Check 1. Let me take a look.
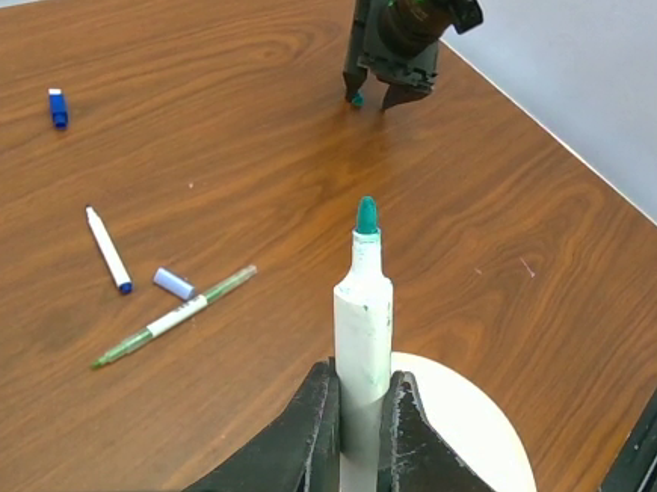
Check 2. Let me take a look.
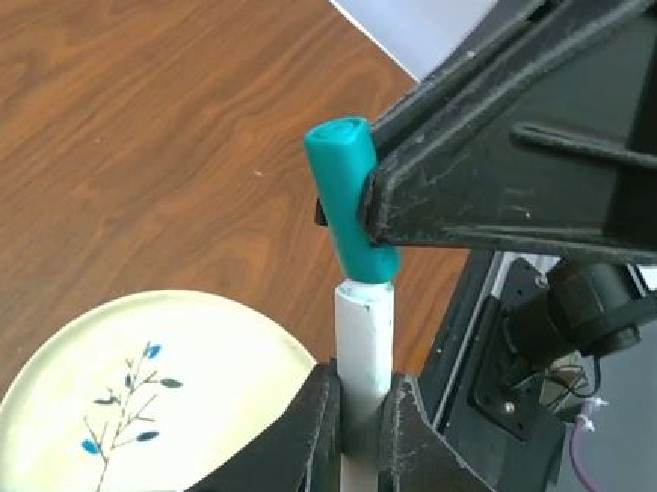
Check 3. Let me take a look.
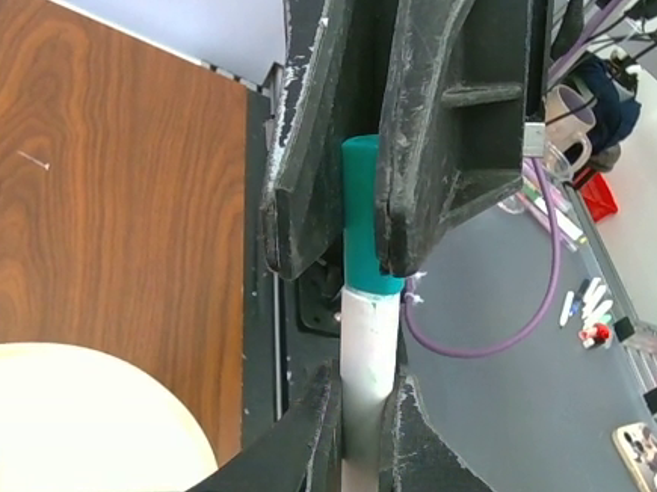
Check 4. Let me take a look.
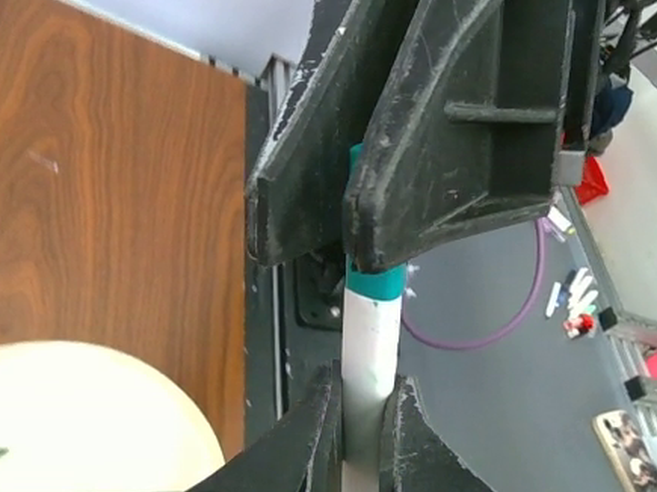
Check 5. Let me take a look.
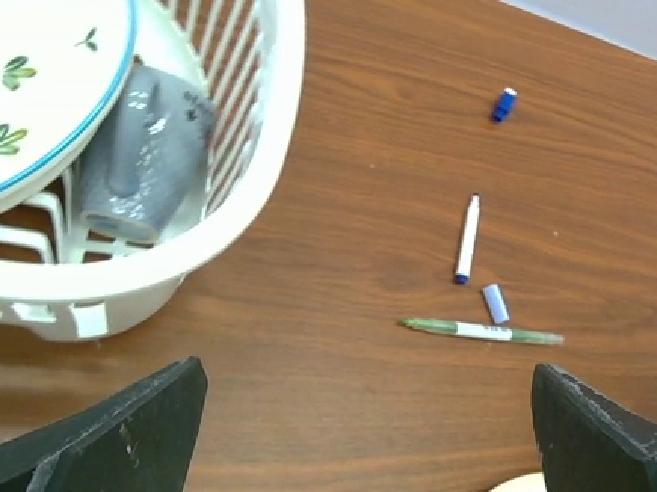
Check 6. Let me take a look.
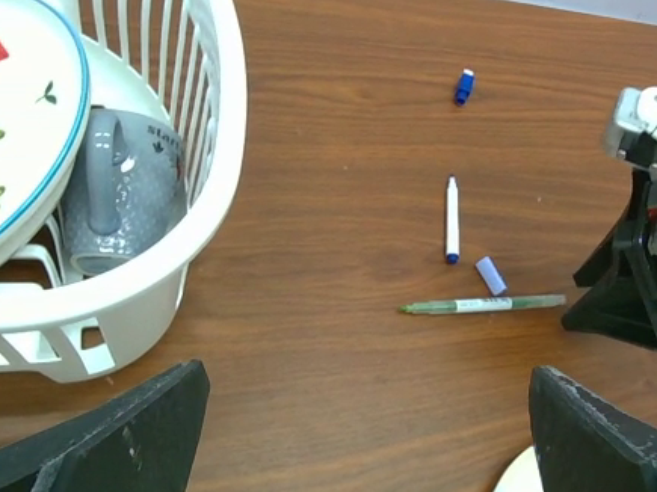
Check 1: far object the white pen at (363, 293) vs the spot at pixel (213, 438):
The spot at pixel (213, 438).
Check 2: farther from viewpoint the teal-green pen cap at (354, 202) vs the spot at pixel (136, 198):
The spot at pixel (136, 198).
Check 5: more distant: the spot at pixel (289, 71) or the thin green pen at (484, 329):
The thin green pen at (484, 329).
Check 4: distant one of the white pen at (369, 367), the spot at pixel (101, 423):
The spot at pixel (101, 423).
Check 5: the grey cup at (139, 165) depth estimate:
336 mm.
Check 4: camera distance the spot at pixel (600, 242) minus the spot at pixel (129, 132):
2159 mm.
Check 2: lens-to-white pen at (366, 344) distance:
120 mm.
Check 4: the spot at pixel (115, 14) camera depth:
726 mm.
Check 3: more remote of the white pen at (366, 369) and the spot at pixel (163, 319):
The spot at pixel (163, 319).
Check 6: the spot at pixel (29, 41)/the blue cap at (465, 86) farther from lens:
The blue cap at (465, 86).
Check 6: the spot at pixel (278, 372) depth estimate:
388 mm.
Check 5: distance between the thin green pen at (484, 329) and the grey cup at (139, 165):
264 mm.
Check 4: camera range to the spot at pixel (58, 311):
442 mm.
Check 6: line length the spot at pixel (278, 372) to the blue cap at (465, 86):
328 mm.
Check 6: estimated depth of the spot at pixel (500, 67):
598 mm.
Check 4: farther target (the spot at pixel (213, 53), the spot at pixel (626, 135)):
The spot at pixel (626, 135).
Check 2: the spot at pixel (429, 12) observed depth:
708 mm.
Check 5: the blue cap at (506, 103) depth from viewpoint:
539 mm.
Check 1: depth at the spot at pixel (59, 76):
582 mm.
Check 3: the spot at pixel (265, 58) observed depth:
763 mm.
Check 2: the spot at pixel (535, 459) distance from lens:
491 mm.
